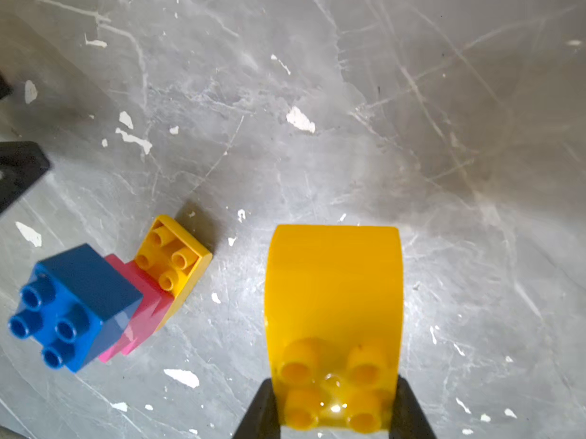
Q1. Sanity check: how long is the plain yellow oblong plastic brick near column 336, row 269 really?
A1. 1.9 inches

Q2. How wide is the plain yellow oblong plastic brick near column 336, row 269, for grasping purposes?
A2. 1.2 inches

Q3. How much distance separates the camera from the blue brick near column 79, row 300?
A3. 4.5 inches

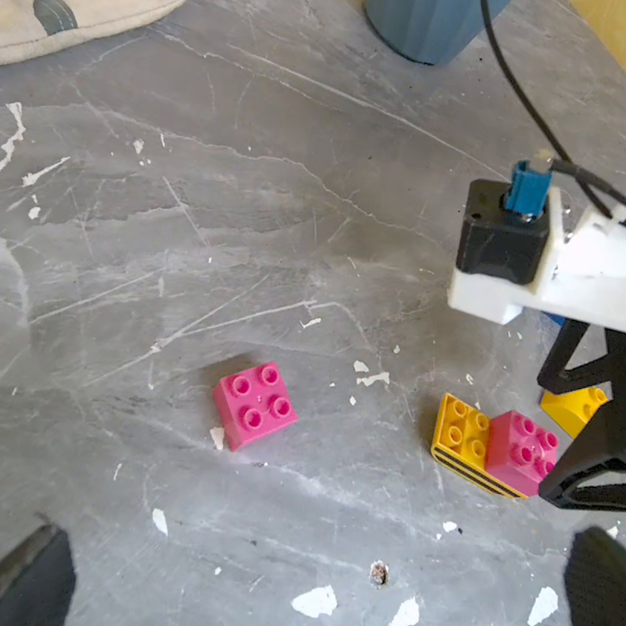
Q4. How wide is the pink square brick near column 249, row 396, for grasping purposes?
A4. 1.4 inches

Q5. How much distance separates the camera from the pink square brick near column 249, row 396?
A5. 9.9 inches

